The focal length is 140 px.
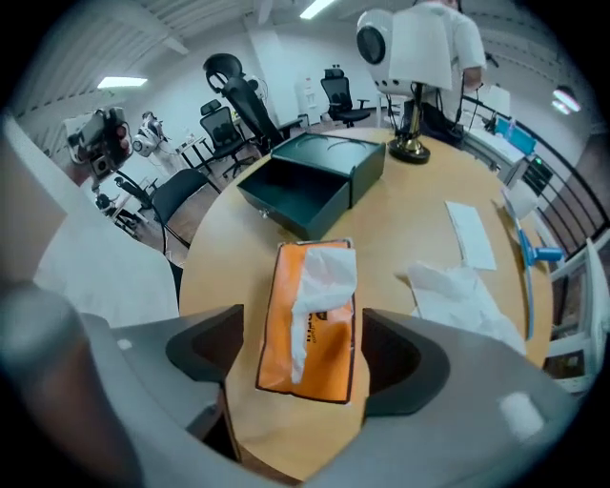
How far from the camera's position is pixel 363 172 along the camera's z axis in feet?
0.855

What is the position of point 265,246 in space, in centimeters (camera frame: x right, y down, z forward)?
(-8.5, 0.7, 28.9)

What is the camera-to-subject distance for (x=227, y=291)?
250 millimetres

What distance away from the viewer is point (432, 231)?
23.5cm

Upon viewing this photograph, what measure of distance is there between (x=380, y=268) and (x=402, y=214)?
0.446 ft

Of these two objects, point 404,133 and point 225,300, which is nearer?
point 225,300

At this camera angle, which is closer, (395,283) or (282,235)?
(395,283)

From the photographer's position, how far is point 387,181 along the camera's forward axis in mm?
327

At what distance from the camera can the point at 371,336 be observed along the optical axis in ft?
0.222

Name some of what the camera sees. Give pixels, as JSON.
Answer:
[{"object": "white tissue", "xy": [324, 281]}, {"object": "pack", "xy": [310, 324]}]

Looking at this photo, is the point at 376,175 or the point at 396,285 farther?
the point at 376,175

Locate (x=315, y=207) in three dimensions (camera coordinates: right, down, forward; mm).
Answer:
(19, -79, 313)

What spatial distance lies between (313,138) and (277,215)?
0.831 feet

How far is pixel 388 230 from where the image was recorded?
0.258 meters

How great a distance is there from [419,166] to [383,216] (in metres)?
0.269

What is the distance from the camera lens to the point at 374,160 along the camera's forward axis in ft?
0.874

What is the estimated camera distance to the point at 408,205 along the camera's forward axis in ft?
0.912

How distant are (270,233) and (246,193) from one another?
11.2 centimetres
